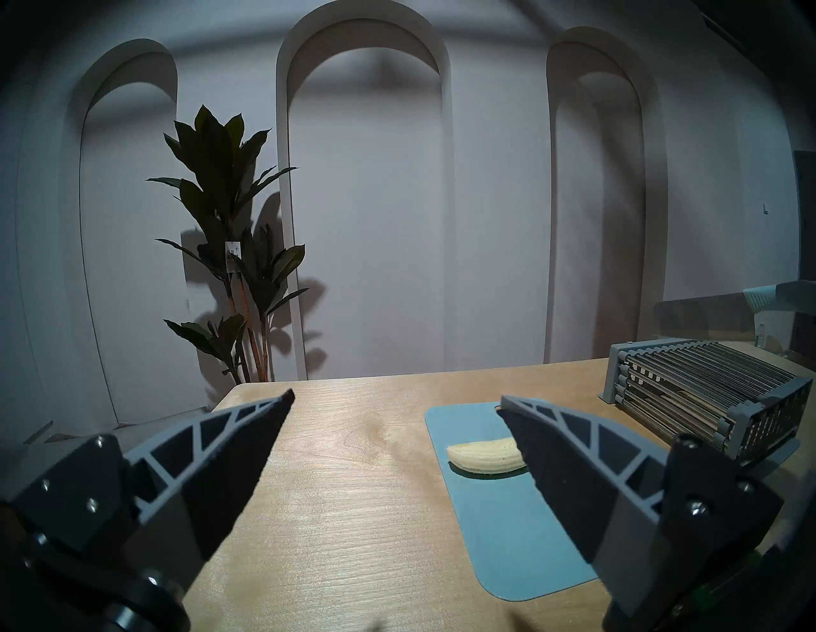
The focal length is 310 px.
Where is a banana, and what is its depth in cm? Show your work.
Location: (480, 457)
Opposite edges: (483, 441), (487, 473)
Size in the image = √((487 − 483)² + (473 − 441)²) = 32 px
Physical size ≈ 3.3 cm
Depth = focal length × physical size / size in the image = 310 × 3.3 / 32 = 32.0 cm
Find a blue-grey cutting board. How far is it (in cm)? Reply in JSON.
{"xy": [522, 554], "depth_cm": 22.0}
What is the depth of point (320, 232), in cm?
159.0
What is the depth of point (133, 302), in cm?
155.0
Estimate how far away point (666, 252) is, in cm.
157.8
